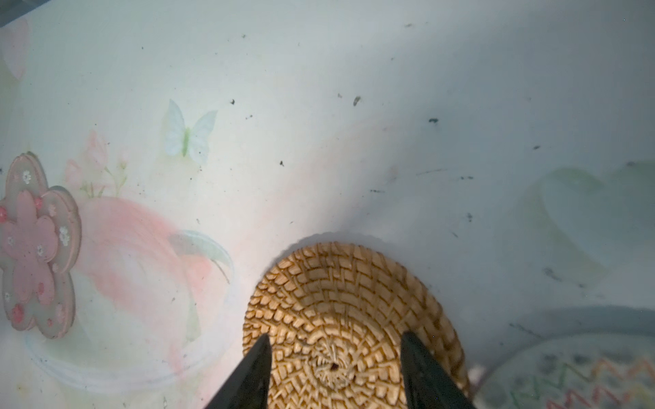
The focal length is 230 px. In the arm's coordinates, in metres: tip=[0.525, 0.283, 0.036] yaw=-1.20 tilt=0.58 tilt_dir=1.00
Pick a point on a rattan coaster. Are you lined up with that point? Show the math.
Rattan coaster: pixel (347, 304)
Going straight down, the gripper lands at: (339, 332)
Error right in the image ≈ 0.003 m
Error up in the image ≈ 0.012 m
Image right, in the arm's axes = (cos(yaw), sin(yaw)) = (cos(-1.20), sin(-1.20)) = (0.362, -0.932)
Image up, in the arm's axes = (-sin(yaw), cos(yaw)) = (0.932, 0.362)
Move = error right * image right + error up * image up = 0.003 * (0.362, -0.932) + 0.012 * (0.932, 0.362) = (0.012, 0.002) m
New position = tip + move = (0.525, 0.283) + (0.012, 0.002) = (0.537, 0.285) m
Length of the move = sqrt(0.012^2 + 0.002^2) = 0.012 m
Lined up (within 0.02 m)? 0.012 < 0.02, so yes
